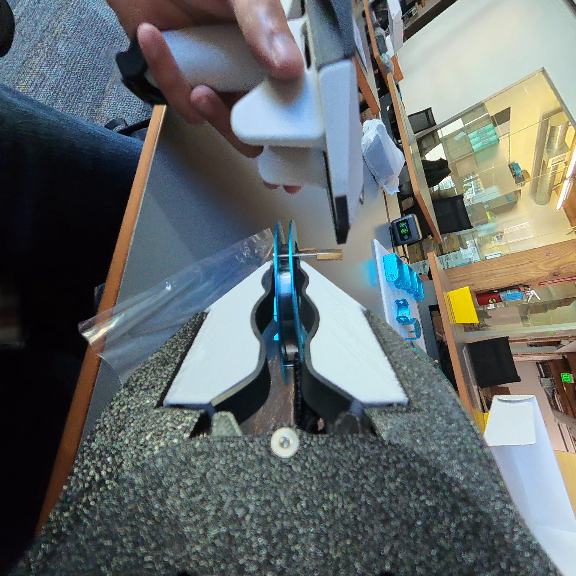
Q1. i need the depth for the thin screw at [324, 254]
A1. Depth: 0.142 m.

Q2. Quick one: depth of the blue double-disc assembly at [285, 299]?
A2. The camera is 0.125 m from the blue double-disc assembly at [285, 299].

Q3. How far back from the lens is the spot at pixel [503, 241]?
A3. It's about 3.751 m away.

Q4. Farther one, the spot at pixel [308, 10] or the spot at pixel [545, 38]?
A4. My answer is the spot at pixel [545, 38].

